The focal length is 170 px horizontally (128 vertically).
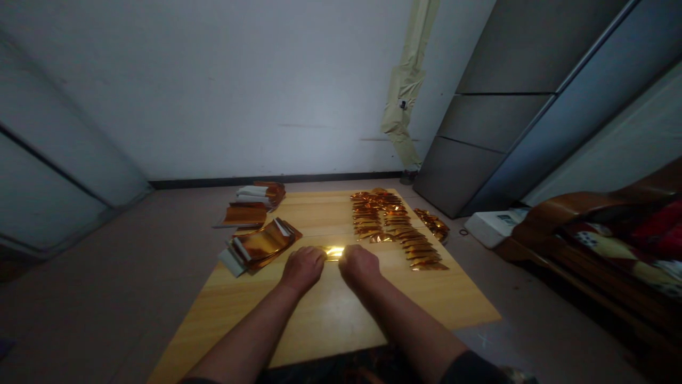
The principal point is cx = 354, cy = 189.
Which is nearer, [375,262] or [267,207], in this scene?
[375,262]

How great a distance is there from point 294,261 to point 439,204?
1411 mm

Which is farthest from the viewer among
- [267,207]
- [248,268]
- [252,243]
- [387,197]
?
[387,197]

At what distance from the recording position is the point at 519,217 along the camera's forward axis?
1.137 metres

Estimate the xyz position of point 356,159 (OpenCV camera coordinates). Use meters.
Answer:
(0.022, -0.424, 1.758)

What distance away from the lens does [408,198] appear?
62.35 inches

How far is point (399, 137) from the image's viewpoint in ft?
5.365

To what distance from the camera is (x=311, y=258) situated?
1.236ft

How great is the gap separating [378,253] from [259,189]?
0.465m

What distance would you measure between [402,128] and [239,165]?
154.6 centimetres

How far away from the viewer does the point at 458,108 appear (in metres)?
1.165

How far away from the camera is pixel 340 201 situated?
67.2 centimetres

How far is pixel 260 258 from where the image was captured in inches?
15.39

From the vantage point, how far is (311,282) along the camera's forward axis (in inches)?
14.13

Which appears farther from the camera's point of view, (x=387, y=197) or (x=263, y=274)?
(x=387, y=197)

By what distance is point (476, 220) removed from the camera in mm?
1149

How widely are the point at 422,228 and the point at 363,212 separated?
20.9 centimetres

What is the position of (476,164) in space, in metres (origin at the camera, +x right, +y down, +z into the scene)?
(0.818, -0.224, 1.121)

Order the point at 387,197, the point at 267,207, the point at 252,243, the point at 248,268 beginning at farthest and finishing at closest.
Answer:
the point at 387,197, the point at 267,207, the point at 252,243, the point at 248,268

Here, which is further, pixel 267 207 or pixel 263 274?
pixel 267 207

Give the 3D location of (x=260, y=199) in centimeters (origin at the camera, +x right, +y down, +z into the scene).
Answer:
(-31.2, 4.2, 55.8)

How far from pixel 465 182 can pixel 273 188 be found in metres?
1.254

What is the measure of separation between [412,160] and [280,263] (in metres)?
1.843
